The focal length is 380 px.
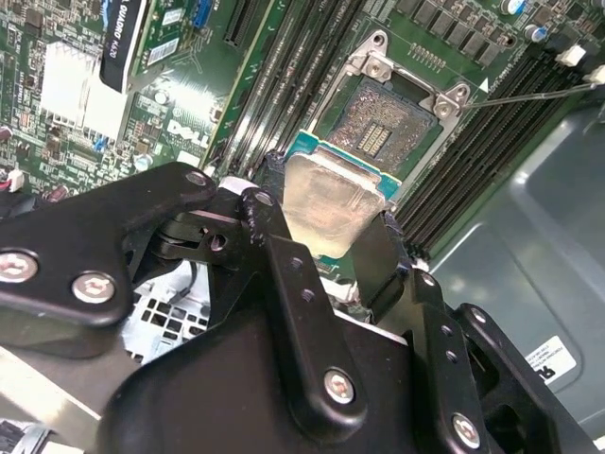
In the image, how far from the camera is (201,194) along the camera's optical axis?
10.1 centimetres

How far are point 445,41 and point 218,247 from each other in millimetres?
166

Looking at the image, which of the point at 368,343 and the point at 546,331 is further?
the point at 546,331

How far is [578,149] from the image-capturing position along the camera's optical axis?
207 millimetres

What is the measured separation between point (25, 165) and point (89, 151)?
4.7 cm

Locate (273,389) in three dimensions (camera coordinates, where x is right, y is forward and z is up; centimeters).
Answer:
(-0.5, 6.4, -2.8)

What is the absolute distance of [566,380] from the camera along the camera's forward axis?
0.525 feet

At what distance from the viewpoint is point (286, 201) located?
0.148m

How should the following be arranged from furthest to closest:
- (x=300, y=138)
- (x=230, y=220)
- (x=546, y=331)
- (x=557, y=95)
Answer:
1. (x=557, y=95)
2. (x=546, y=331)
3. (x=300, y=138)
4. (x=230, y=220)

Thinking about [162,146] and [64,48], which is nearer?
[64,48]

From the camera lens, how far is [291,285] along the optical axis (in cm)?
7.9

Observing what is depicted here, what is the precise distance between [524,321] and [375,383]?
6.03 inches

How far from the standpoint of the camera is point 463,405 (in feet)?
0.238

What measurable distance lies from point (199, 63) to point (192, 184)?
0.132m

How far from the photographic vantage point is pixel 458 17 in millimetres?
188

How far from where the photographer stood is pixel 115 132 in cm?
22.0

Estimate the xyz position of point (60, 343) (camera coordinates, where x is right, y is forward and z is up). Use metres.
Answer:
(-0.036, 0.056, -0.018)

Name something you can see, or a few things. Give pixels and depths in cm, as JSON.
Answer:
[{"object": "thin metal lever", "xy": [529, 96], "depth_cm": 20.7}, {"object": "cpu", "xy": [331, 204], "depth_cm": 14.8}]
